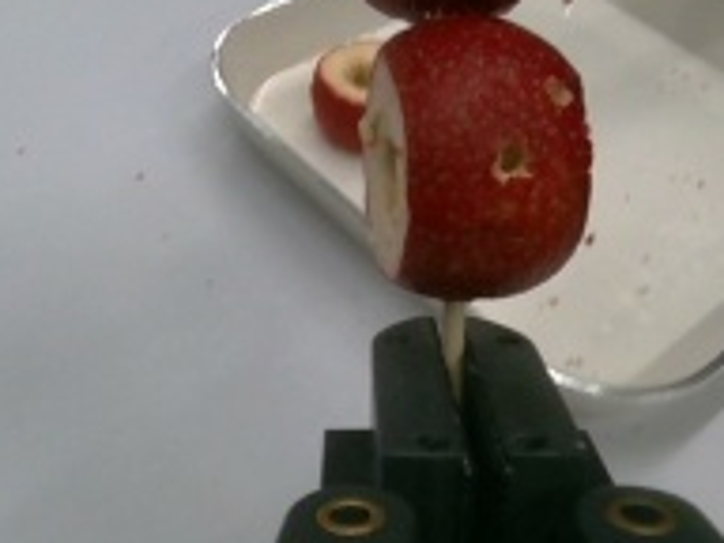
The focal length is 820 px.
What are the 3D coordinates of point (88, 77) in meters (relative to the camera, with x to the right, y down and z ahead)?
(-0.077, -0.054, 0.233)

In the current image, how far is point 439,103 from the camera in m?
0.072

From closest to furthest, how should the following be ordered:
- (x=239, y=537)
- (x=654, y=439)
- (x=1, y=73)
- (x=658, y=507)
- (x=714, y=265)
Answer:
(x=658, y=507) → (x=239, y=537) → (x=654, y=439) → (x=714, y=265) → (x=1, y=73)

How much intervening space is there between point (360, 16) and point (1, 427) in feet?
0.510

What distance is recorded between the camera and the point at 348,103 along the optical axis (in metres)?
0.203

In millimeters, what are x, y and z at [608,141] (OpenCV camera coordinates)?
(68, -36, 229)

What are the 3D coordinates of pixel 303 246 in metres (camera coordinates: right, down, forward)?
(-0.014, -0.006, 0.198)

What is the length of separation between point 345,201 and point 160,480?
0.237ft

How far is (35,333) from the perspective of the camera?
0.175 metres

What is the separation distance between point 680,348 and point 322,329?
3.19 inches

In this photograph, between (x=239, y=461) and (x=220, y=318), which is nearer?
(x=239, y=461)

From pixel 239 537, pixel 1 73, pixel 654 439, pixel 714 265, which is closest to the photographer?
pixel 239 537

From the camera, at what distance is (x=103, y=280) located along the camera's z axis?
0.186 meters

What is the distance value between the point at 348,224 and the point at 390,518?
131 mm

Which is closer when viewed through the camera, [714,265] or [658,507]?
[658,507]

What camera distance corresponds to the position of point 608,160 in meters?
0.224

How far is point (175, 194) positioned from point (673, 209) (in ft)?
0.418

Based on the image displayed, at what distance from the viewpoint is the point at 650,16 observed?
267 millimetres

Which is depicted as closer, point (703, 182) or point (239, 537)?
point (239, 537)

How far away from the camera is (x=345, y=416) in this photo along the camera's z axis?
16.8 centimetres

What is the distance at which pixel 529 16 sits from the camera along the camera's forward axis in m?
0.266

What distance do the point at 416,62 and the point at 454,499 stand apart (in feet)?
0.129

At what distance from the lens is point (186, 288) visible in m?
0.187
